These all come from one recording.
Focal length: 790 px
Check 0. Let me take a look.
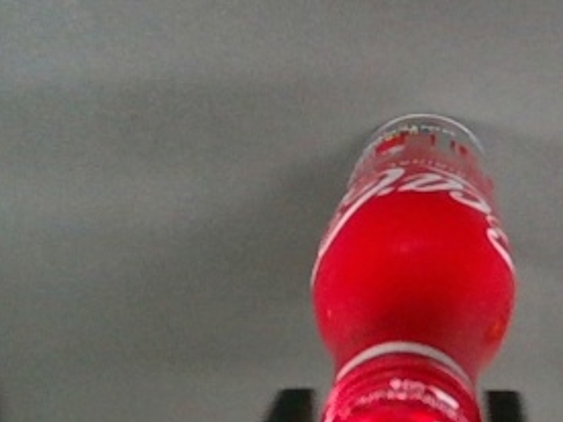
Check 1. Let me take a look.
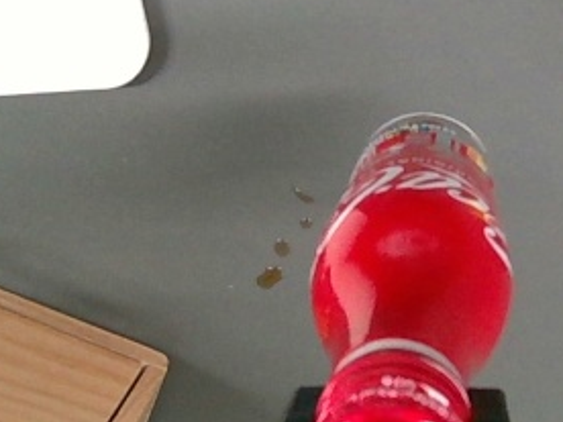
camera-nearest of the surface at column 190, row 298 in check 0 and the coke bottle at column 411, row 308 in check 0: The coke bottle at column 411, row 308 in check 0.
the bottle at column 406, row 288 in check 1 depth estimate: 17 centimeters.
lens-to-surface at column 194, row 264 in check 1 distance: 60 centimeters.
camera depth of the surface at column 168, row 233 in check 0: 32 centimeters.
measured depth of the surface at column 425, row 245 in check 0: 17 centimeters.
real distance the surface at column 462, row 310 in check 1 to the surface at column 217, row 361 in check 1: 49 centimeters.
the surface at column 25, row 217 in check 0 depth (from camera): 33 centimeters.
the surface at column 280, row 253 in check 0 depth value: 32 centimeters.
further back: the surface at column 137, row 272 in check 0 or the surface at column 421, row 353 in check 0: The surface at column 137, row 272 in check 0.
